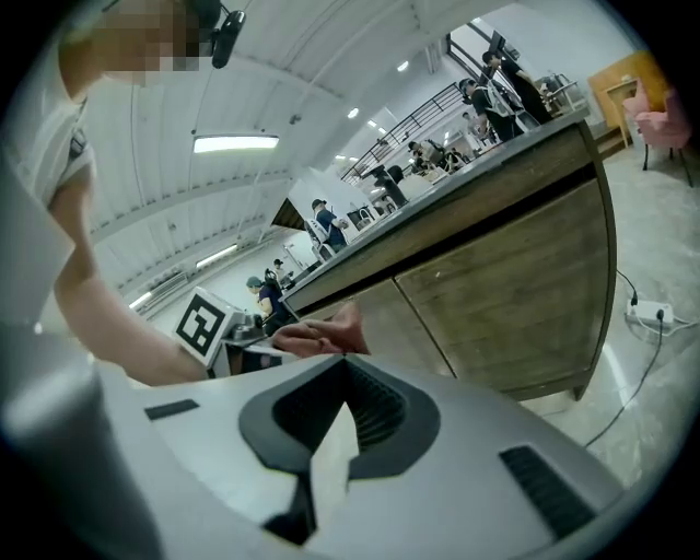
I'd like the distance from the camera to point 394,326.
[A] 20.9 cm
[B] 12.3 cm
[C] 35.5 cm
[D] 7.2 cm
C

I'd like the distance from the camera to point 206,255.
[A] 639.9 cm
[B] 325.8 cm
B

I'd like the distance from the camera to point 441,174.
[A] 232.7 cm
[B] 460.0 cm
A

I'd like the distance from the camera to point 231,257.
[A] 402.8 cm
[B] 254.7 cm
A

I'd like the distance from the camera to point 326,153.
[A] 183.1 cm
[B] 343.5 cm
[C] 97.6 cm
B

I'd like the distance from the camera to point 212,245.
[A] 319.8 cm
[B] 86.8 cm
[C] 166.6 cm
A

